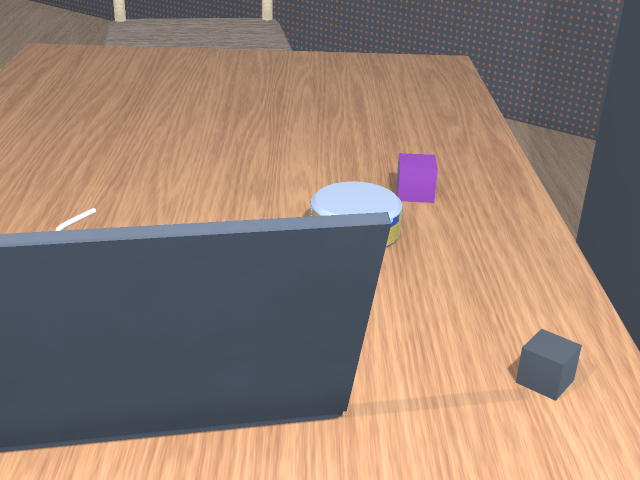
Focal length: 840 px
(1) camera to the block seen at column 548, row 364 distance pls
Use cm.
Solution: 57.4
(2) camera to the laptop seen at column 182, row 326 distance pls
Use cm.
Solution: 45.1
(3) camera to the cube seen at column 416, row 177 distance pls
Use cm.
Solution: 84.1
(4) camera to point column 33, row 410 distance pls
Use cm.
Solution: 49.0
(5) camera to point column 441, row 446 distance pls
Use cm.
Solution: 53.8
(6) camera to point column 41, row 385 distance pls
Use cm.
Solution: 47.2
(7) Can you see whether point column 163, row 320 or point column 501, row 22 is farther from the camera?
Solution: point column 501, row 22
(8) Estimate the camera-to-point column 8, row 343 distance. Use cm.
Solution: 43.7
